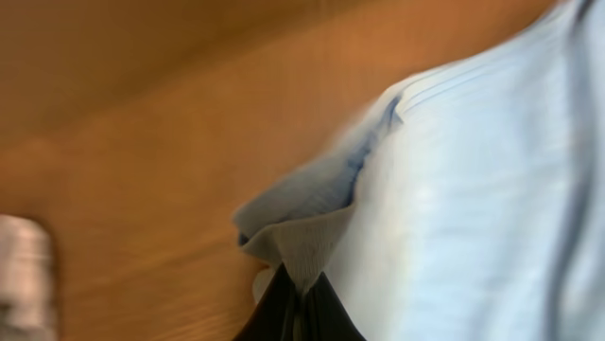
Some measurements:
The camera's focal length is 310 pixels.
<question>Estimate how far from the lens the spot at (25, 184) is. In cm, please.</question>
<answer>The spot at (25, 184) is at a depth of 28.4 cm.</answer>
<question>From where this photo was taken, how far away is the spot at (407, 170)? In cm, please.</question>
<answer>Measured from the camera, the spot at (407, 170) is 23.4 cm away.</answer>
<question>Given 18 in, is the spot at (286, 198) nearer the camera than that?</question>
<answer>yes</answer>
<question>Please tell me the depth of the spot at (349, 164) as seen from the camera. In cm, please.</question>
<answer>The distance between the lens and the spot at (349, 164) is 24.6 cm.</answer>
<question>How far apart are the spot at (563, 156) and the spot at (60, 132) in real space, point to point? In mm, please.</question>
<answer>The Euclidean distance from the spot at (563, 156) to the spot at (60, 132) measures 425 mm.</answer>
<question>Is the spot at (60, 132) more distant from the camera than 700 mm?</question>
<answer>no</answer>
